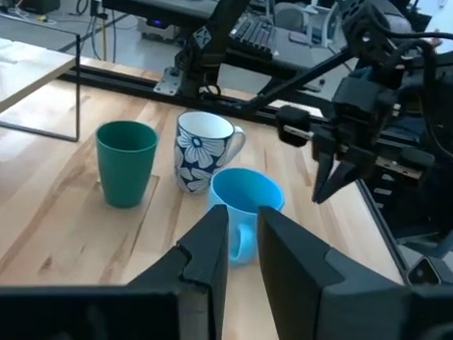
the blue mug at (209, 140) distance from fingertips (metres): 0.341
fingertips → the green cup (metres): 0.371
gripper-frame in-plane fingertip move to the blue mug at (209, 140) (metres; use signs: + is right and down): -0.017, 0.069
